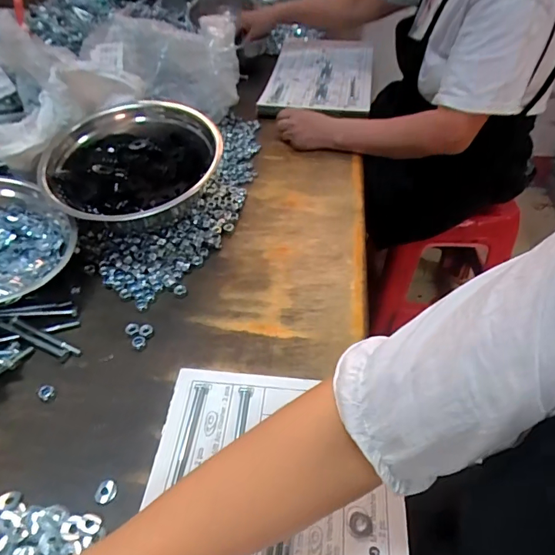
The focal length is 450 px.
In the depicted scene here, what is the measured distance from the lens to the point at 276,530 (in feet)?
0.976

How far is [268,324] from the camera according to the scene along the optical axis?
0.572m

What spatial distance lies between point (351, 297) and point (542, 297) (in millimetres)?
367

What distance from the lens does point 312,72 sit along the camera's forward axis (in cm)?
108.4

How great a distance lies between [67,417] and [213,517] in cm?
27.1

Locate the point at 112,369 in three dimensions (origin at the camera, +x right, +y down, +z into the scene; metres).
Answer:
(-0.194, 0.108, 0.528)

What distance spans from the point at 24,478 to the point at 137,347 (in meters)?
0.172

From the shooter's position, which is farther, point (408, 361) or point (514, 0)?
point (514, 0)

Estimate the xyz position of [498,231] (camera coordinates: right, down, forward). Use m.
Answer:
(0.571, -0.119, 1.160)

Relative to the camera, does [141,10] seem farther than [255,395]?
Yes

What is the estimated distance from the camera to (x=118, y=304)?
0.598 metres

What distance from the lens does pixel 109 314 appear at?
0.587m

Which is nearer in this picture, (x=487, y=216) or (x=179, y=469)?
(x=179, y=469)

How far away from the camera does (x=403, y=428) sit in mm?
267

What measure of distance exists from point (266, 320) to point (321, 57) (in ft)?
2.777

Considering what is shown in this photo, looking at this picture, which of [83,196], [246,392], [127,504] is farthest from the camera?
[83,196]

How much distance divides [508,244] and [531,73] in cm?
52.5

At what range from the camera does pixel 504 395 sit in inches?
9.37

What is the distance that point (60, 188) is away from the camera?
0.620 m

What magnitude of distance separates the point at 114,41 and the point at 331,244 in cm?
60.9

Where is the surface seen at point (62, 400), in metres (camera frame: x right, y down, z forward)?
(-0.241, 0.137, 0.501)

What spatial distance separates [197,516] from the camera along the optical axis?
29.2 centimetres

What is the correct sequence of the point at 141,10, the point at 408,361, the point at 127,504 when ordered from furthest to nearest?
the point at 141,10 → the point at 127,504 → the point at 408,361
